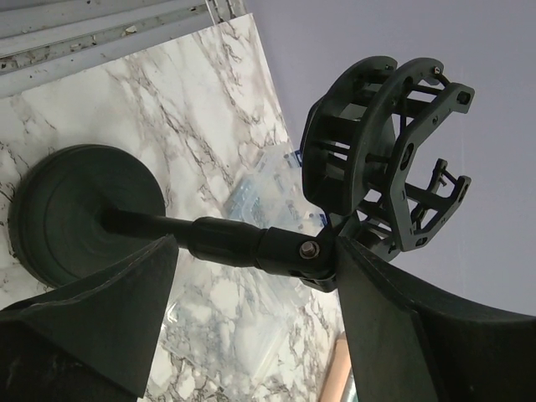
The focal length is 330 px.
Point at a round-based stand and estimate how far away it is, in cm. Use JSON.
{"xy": [60, 242], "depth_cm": 21.2}
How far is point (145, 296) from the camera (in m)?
0.115
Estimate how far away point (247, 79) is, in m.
0.418
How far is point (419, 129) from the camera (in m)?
0.136
